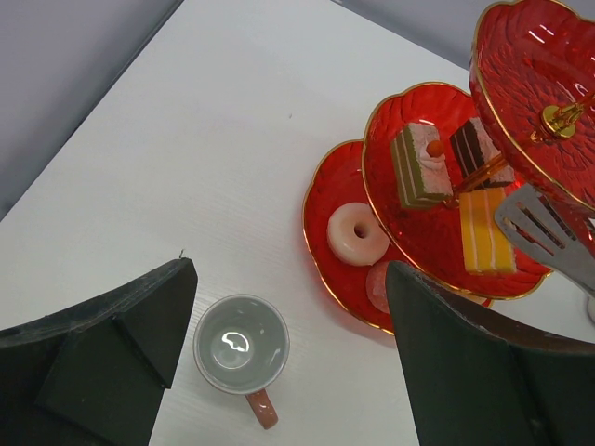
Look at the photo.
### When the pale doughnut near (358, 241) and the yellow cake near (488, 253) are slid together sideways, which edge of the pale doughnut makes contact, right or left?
Right.

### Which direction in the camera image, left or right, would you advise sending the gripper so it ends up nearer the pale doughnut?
Right.

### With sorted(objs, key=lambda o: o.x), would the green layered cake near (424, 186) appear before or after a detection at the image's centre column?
After.

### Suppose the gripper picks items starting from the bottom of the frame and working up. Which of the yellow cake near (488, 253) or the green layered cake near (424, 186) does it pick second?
The green layered cake.

